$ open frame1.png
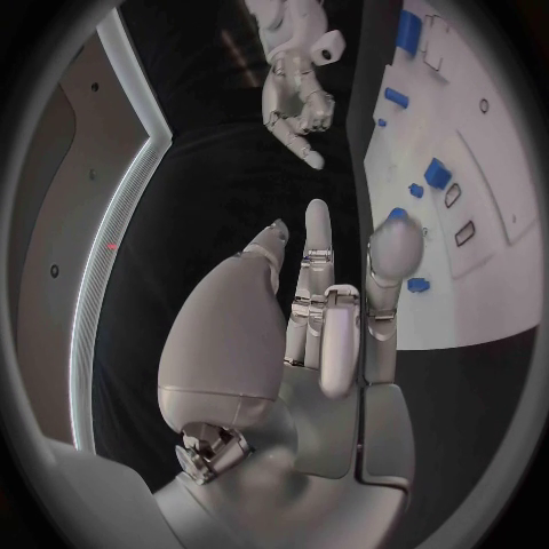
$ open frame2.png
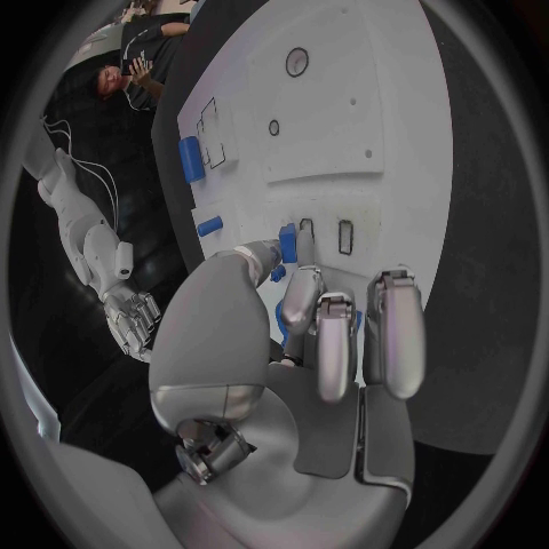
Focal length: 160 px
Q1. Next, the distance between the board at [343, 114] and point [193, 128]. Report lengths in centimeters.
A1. 24.1

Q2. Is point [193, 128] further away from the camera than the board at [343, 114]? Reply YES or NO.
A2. YES.

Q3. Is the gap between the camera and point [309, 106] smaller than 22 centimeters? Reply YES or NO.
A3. YES.

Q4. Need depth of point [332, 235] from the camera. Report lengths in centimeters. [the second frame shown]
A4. 12.5

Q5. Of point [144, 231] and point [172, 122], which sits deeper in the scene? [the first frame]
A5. point [172, 122]

